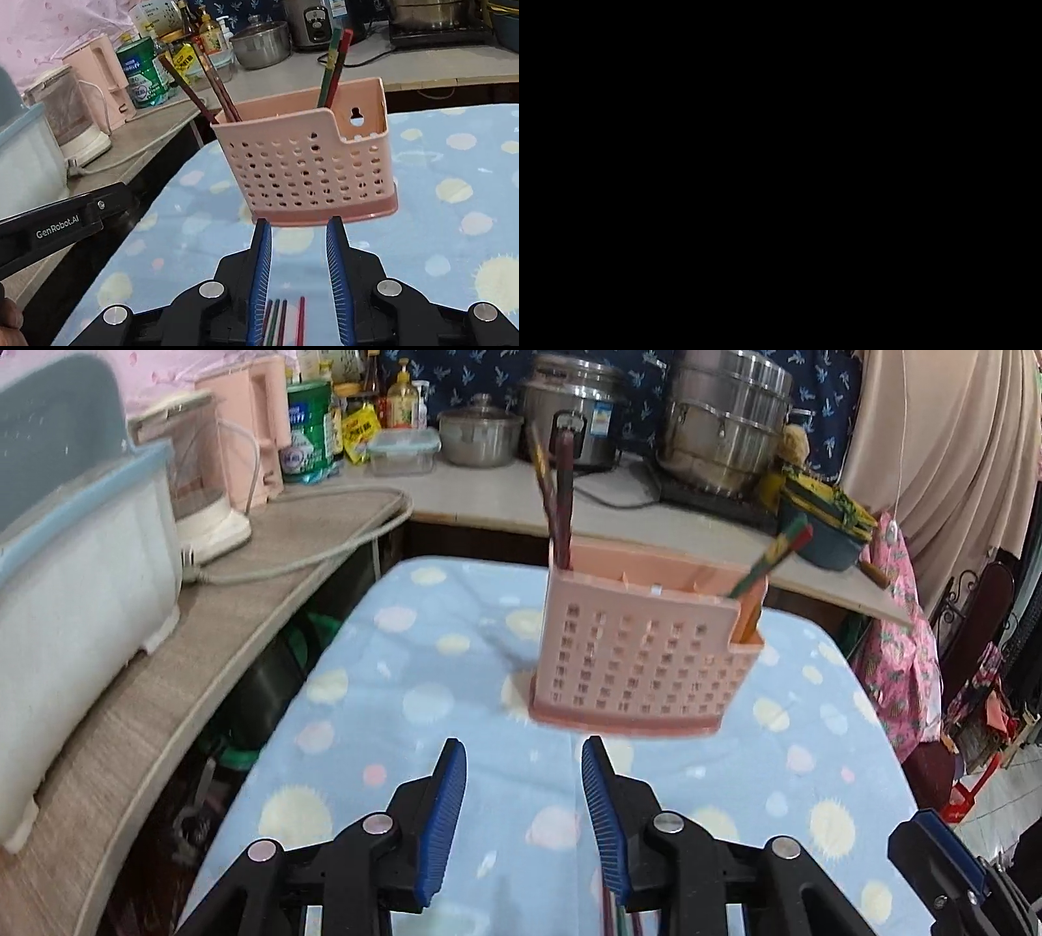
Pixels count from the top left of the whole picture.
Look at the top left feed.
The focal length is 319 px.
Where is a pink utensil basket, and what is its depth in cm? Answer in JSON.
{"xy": [309, 157], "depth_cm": 32.7}
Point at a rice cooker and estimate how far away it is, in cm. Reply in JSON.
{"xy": [322, 8], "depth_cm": 84.0}
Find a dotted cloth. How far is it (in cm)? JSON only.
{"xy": [501, 242], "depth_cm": 26.5}
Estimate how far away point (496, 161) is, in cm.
36.9
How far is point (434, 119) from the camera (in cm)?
50.7
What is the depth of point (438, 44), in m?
0.74
